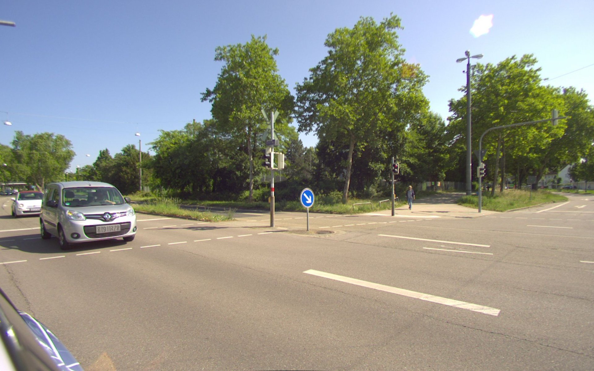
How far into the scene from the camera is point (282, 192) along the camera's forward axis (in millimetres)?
31917

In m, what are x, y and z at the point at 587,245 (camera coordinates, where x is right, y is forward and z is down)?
(7.16, 7.48, 1.45)

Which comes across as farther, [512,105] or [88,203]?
[512,105]

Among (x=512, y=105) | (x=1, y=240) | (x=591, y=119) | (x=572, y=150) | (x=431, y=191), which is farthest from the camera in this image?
(x=572, y=150)

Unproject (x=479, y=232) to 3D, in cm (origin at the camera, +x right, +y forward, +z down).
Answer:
(623, 1026, 155)

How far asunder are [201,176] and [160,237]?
92.6 ft

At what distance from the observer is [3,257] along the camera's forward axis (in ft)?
23.7

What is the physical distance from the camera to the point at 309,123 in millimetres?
27240

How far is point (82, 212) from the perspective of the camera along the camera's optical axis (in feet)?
27.4

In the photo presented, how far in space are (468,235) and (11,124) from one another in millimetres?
40153

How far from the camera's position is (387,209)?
2051 centimetres

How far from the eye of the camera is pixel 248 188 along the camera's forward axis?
113 ft

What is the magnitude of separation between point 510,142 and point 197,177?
122 ft

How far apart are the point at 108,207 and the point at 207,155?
76.5ft

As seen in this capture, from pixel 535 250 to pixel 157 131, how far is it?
38.1 metres

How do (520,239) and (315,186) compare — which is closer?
(520,239)

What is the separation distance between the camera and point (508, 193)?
32048 millimetres

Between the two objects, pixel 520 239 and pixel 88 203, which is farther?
pixel 88 203

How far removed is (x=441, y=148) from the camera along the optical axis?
3952cm

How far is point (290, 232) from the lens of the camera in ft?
33.4

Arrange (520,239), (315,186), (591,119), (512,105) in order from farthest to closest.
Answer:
(591,119) → (315,186) → (512,105) → (520,239)

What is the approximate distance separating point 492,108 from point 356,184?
13663 millimetres

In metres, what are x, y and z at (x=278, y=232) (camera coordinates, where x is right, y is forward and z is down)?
(-0.46, 10.52, 1.58)
